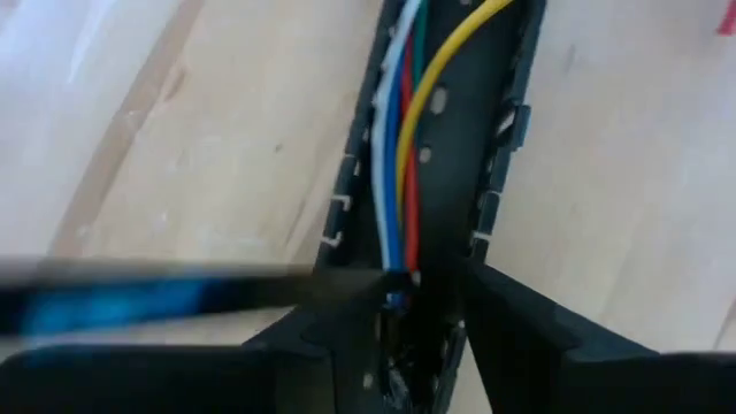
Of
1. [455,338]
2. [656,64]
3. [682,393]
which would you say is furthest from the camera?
[656,64]

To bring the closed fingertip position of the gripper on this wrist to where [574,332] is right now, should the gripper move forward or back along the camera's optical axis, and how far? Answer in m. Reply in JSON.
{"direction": "back", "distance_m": 0.047}

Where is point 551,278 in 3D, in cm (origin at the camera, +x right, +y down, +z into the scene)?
(7.6, 2.9, 15.7)

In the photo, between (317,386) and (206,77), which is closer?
(317,386)

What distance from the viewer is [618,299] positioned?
154 mm

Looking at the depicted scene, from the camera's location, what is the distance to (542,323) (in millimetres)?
66

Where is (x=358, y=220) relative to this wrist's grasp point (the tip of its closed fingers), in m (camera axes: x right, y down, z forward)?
(-0.015, -0.015, 0.038)

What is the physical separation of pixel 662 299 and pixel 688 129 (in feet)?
0.237

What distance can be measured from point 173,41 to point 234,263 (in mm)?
108

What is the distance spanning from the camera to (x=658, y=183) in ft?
0.509

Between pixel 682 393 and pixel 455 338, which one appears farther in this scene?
pixel 455 338

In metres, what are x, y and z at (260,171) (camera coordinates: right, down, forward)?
(-0.050, -0.018, 0.169)

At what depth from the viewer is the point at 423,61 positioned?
141 millimetres

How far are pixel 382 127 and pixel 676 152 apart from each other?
0.128 metres

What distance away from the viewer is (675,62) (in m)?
0.155

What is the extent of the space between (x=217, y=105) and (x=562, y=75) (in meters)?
0.154

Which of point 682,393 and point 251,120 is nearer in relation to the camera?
point 682,393

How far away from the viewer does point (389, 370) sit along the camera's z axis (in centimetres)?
13.2

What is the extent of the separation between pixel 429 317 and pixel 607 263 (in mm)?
83

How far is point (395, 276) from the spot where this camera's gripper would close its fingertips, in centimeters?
1.4

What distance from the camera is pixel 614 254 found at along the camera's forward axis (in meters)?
0.155

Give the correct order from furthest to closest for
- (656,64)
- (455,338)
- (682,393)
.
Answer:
(656,64) → (455,338) → (682,393)

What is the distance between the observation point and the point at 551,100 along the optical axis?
158mm

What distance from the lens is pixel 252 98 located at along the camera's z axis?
171 millimetres

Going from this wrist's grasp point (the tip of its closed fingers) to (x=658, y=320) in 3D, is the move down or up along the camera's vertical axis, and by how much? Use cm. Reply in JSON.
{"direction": "down", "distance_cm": 2.6}

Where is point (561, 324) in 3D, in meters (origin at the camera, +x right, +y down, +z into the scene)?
(0.034, 0.020, 0.066)

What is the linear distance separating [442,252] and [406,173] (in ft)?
0.106
